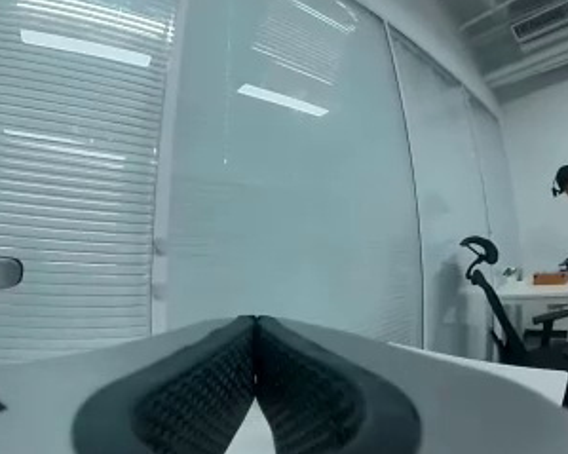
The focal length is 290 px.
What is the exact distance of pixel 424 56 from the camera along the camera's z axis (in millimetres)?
1534

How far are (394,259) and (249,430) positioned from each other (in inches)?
31.95

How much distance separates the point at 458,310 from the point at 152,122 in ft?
5.593

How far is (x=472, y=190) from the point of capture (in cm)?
172.4

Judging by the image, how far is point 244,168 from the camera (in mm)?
742

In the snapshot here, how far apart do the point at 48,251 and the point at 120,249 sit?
15.0 cm

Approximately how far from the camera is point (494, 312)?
1170mm

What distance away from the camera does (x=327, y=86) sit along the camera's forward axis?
3.157 ft

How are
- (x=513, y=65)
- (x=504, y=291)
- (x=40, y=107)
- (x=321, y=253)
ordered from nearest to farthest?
(x=40, y=107) < (x=321, y=253) < (x=504, y=291) < (x=513, y=65)

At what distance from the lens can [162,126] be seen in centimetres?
60.9

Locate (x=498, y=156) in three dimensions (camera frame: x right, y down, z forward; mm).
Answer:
(2012, -576, 2296)

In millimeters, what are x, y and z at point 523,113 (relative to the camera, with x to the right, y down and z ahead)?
(2605, -1102, 2443)

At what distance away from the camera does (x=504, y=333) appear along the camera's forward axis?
117.2 centimetres

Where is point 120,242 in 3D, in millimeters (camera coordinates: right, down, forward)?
(-348, 42, 567)

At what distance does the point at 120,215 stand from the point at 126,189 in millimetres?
60

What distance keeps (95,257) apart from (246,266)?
1.162ft

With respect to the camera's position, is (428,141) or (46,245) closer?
(46,245)

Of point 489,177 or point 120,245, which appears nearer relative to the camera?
point 120,245

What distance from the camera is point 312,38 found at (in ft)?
3.077

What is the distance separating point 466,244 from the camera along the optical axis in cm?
136.6

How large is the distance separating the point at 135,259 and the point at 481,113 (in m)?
2.777

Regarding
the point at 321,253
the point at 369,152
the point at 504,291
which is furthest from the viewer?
the point at 504,291
